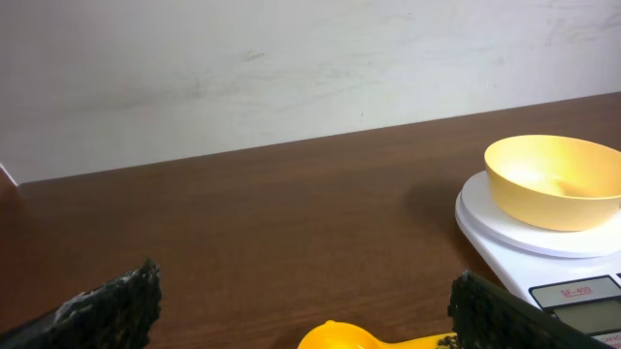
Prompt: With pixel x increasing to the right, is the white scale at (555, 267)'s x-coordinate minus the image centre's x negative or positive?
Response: positive

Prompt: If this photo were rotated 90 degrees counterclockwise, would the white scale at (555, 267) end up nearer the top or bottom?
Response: top

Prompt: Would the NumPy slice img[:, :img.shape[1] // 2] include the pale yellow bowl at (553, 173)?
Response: no

